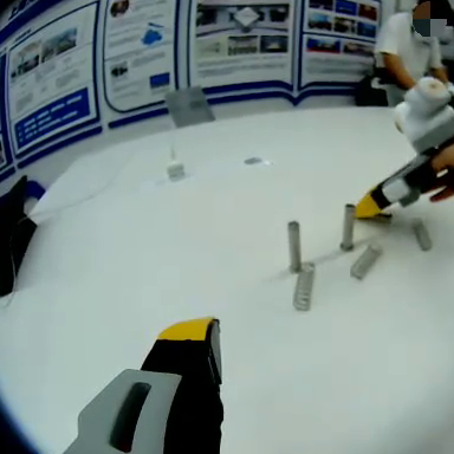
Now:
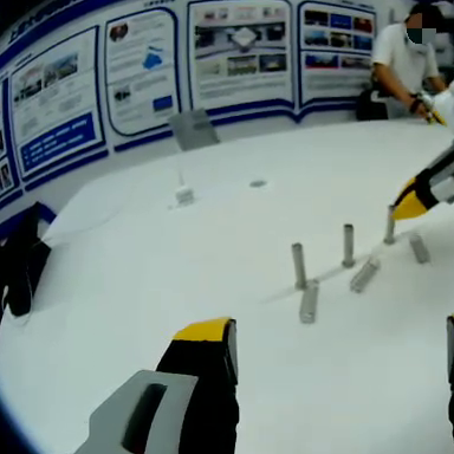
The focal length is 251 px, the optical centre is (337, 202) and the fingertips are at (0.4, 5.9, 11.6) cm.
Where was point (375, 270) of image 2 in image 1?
[376, 255]
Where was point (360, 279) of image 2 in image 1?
[361, 264]
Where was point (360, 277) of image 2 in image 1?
[361, 262]
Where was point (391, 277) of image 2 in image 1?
[393, 264]
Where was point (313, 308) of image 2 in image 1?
[309, 294]
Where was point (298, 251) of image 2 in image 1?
[294, 230]
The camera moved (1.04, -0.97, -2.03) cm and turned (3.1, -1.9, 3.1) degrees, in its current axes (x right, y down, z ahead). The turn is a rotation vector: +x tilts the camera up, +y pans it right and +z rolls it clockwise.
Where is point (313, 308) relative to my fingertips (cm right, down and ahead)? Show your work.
In image 1: (309, 294)
Lens distortion: small
Corrected for the turn = (309, 294) rotated by (-3.1, 1.9, -3.1) degrees = (322, 311)
Parallax in x = 322 - 313 = 9 px, too small to triangulate
Depth: about 24.8 cm
Right of the camera: about -2.5 cm
Down from the camera: about 11.3 cm
From the fingertips = (right, down, depth) - fingertips = (-2.5, 11.3, 24.8) - (0.4, 5.9, 11.6) = (-2.9, 5.4, 13.2) cm
Would closing now pinch that exact spot? no
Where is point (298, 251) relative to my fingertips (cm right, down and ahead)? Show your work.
In image 1: (294, 230)
Lens distortion: small
Corrected for the turn = (294, 230) rotated by (-3.1, 1.9, -3.1) degrees = (304, 246)
Parallax in x = 304 - 298 = 6 px, too small to triangulate
Depth: about 25.7 cm
Right of the camera = (x - centre x) * depth / focal length = (298 - 337) * 25.7 / 251 = -4.0 cm
Down from the camera = (y - centre y) * depth / focal length = (251 - 202) * 25.7 / 251 = 5.0 cm
From the fingertips = (right, down, depth) - fingertips = (-4.0, 5.0, 25.7) - (0.4, 5.9, 11.6) = (-4.4, -0.9, 14.1) cm
Would closing now pinch that exact spot? no
